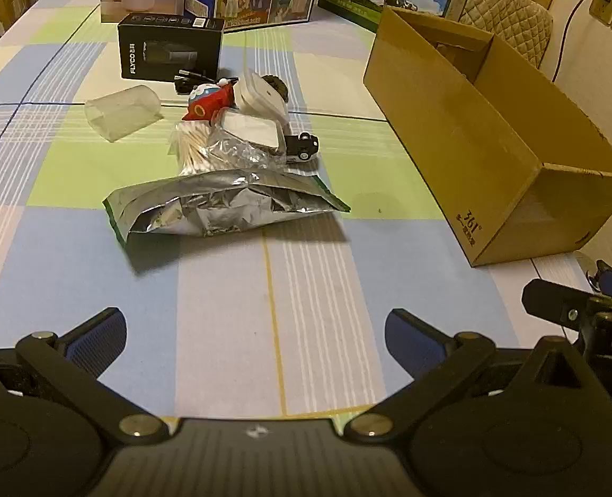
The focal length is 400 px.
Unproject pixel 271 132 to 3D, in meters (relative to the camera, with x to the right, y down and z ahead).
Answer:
(-0.032, -0.111, 0.367)

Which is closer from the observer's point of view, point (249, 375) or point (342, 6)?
point (249, 375)

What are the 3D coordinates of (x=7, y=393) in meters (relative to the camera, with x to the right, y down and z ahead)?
(-0.055, 0.029, 0.056)

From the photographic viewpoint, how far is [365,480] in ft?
0.169

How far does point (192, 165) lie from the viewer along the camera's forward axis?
13.64 inches

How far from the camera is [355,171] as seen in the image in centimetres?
41.6

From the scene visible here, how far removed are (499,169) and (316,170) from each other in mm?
184

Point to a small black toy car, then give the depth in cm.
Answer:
(301,144), 38.5 cm

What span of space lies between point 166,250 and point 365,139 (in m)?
0.275

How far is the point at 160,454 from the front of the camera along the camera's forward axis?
53 mm

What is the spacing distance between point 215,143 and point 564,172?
30.8cm

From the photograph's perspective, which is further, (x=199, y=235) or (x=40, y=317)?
(x=199, y=235)

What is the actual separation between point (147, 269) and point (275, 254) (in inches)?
4.10

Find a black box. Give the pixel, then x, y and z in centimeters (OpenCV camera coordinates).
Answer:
(169, 47), at (-15.8, -23.9, 40.7)

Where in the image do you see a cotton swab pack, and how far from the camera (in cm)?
(198, 153), 35.3 cm

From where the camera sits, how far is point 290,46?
22.67 inches

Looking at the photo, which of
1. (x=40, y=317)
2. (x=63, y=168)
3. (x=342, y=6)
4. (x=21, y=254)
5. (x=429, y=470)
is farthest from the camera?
(x=342, y=6)

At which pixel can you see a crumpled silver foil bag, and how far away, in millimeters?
[222, 206], 290 millimeters

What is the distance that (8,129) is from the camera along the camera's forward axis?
0.339m

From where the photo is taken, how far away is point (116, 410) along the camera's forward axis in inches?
2.45

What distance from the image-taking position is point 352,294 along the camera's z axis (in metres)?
0.316
